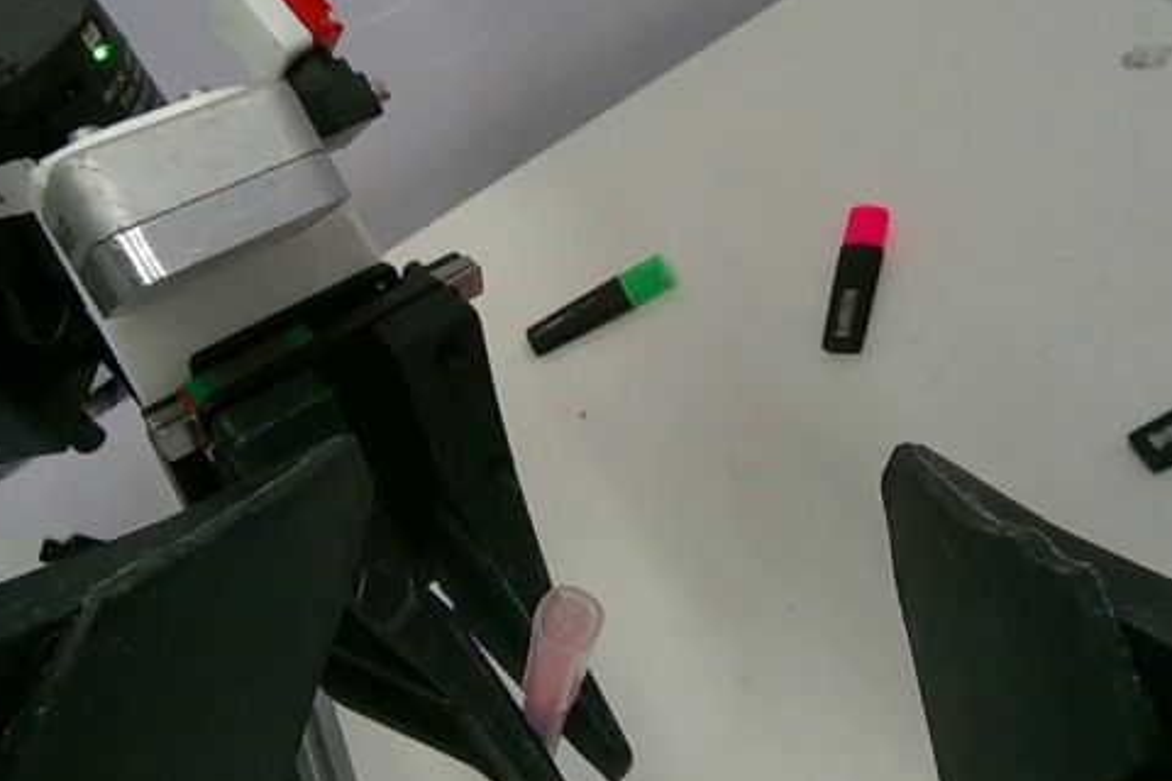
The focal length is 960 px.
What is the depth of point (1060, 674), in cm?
8.6
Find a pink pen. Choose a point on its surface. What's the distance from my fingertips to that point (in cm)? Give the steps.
Where the fingertips would meet: pixel (624, 464), depth: about 14.9 cm
Pink pen: pixel (570, 618), depth: about 19.6 cm
Ahead = object depth - fingertip depth = 19.6 - 14.9 = 4.7 cm
Right of the fingertips: about -1.3 cm
Down from the fingertips: about 3.7 cm
Straight-line distance = sqrt(ahead^2 + right^2 + down^2) = sqrt(4.7^2 + (-1.3)^2 + 3.7^2) = 6.1 cm
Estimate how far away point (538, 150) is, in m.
0.818
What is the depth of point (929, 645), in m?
0.128
